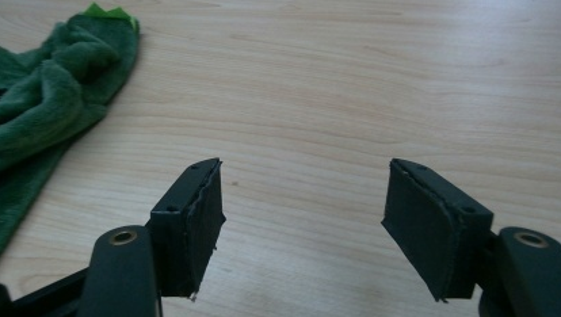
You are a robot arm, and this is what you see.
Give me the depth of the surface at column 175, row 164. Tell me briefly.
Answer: Roughly 176 millimetres.
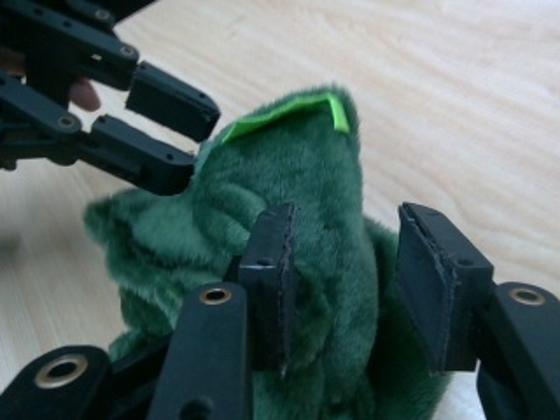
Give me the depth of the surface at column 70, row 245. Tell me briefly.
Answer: Roughly 251 millimetres.
